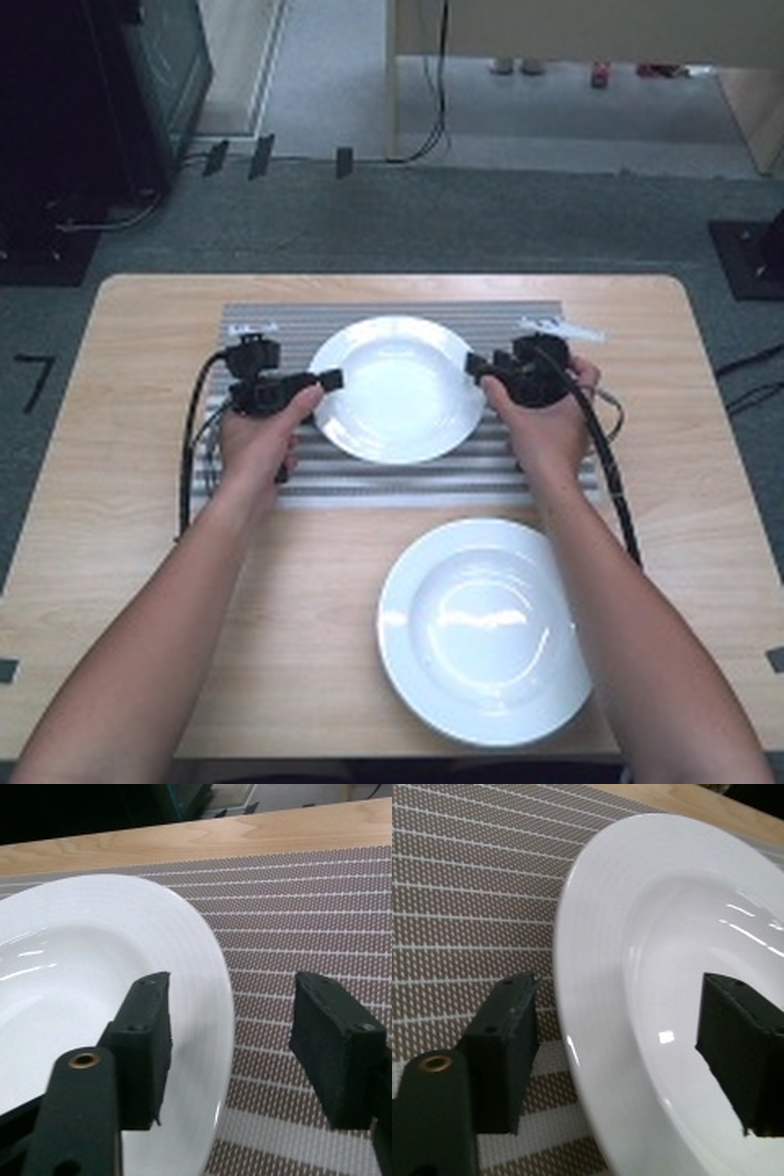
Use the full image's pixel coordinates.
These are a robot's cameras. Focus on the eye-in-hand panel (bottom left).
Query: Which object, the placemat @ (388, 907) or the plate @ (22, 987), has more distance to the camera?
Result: the plate
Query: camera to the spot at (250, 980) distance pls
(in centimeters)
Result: approx. 16.3 cm
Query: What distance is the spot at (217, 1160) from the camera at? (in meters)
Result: approx. 0.122 m
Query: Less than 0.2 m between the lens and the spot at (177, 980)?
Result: yes
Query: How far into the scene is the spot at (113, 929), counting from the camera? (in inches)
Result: approx. 6.7 in
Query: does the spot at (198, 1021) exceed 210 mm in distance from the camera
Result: no
